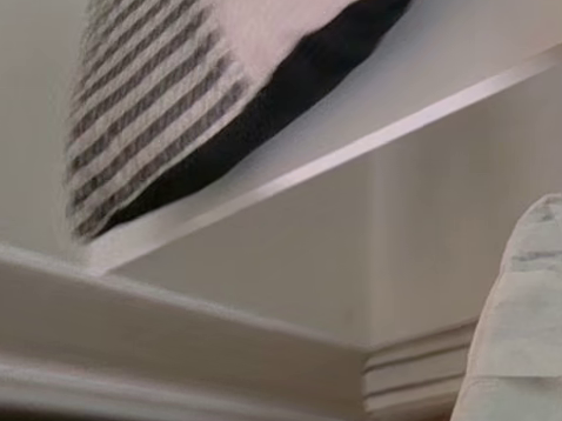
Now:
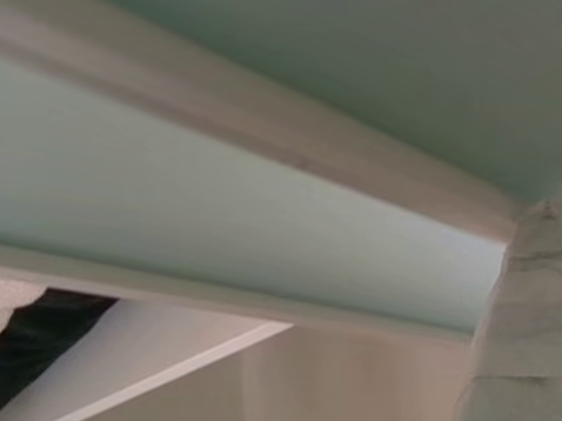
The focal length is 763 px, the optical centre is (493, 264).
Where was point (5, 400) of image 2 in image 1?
[256, 141]
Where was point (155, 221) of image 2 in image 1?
out of view
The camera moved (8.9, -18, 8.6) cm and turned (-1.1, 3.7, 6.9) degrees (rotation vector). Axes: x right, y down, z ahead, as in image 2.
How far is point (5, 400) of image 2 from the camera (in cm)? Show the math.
In image 1: (256, 141)
Lens distortion: small
Corrected for the turn = (256, 141) rotated by (1.1, -3.7, -6.9) degrees = (186, 156)
Shift in y = 156 - 400 = -244 px
Pixels from centre = 156 - 264 = -108 px
Depth = (focal length * move down - pixels from centre * move ahead) / shift = (763 * (-18) - (-108) * 8.6) / (-244) = (-13734 - (-928.8)) / (-244) = -12805.2 / (-244) = 52.5 cm
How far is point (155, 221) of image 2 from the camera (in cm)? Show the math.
In image 1: out of view, so can't triangulate
Depth ≈ 18.0 cm
